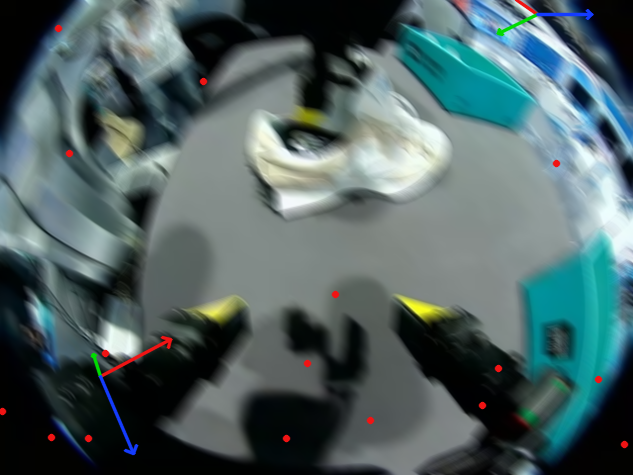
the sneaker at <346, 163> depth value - 21.3 centimeters
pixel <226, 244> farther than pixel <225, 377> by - 7.2 centimeters
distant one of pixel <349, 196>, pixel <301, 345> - pixel <349, 196>
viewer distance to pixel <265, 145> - 19.0 centimeters
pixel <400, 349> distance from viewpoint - 19.8 centimeters
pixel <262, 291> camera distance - 23.0 centimeters
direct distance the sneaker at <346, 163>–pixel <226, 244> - 18.1 centimeters
